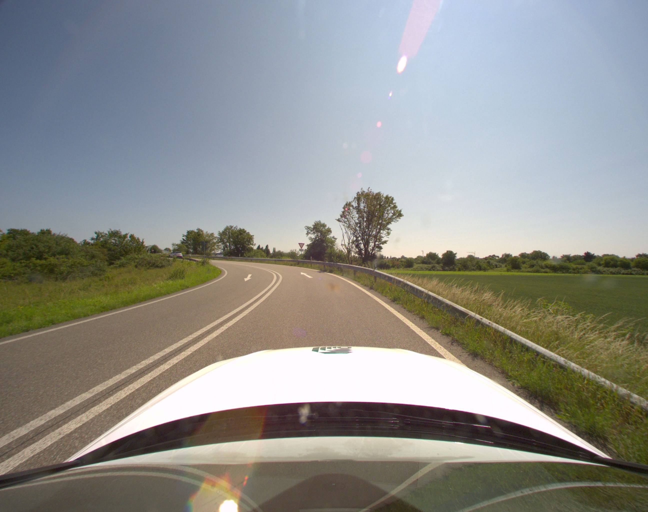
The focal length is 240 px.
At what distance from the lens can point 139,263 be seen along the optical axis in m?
34.1

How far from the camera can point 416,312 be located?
614 cm

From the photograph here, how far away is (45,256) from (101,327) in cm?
2475

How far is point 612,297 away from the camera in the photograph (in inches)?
883

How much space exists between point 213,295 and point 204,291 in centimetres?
159

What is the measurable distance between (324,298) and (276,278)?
8351 mm

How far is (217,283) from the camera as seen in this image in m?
14.1

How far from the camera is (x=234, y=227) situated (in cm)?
6103

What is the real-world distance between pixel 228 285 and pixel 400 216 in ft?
58.2

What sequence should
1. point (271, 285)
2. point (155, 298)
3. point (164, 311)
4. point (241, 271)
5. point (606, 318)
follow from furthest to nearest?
point (241, 271) > point (606, 318) > point (271, 285) > point (155, 298) > point (164, 311)

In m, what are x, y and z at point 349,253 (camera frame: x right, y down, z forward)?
(2.63, -0.11, 29.82)

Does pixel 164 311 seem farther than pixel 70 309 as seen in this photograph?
No

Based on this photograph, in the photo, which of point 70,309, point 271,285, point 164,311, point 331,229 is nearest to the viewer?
point 164,311

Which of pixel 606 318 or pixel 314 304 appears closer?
pixel 314 304

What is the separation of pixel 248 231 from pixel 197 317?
177 feet

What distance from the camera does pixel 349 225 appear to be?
2651 centimetres

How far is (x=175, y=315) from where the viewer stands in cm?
653

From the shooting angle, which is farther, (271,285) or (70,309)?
(271,285)

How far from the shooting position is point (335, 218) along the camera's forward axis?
24.3 meters

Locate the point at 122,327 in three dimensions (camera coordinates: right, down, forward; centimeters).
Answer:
(-469, 163, 553)

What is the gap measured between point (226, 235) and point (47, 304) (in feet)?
182

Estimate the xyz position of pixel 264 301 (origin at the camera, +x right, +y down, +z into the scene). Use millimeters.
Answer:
(-2136, 1535, 8057)

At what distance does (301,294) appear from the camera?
9421 millimetres
